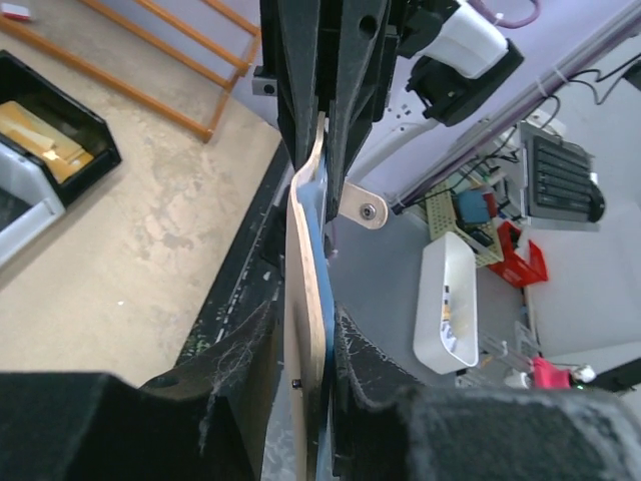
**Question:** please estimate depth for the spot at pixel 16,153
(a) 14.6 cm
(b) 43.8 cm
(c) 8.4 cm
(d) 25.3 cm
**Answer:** b

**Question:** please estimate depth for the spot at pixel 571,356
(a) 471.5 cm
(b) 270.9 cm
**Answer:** b

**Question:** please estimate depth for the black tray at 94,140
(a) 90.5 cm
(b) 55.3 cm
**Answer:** b

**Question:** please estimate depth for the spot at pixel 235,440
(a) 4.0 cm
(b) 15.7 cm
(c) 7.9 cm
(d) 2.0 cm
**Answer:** c

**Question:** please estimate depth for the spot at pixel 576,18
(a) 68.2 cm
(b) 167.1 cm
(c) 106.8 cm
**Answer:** a

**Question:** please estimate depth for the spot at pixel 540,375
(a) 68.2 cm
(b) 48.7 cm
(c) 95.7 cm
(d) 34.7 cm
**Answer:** c

